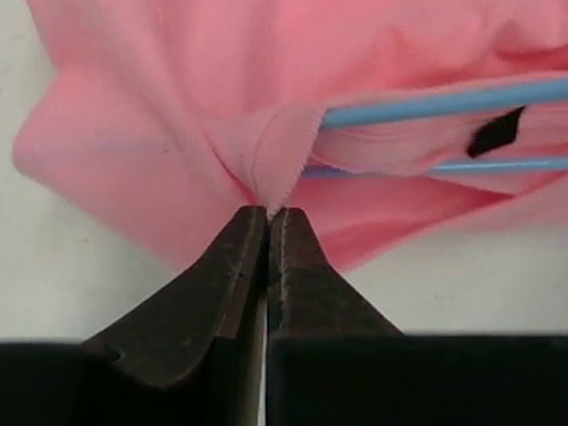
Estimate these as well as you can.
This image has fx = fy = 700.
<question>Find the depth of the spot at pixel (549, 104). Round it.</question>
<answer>Somewhere near 0.20m.</answer>
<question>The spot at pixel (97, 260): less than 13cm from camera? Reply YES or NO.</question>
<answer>NO</answer>
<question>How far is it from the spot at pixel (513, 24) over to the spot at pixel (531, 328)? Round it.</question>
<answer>It comes to 0.14m.</answer>
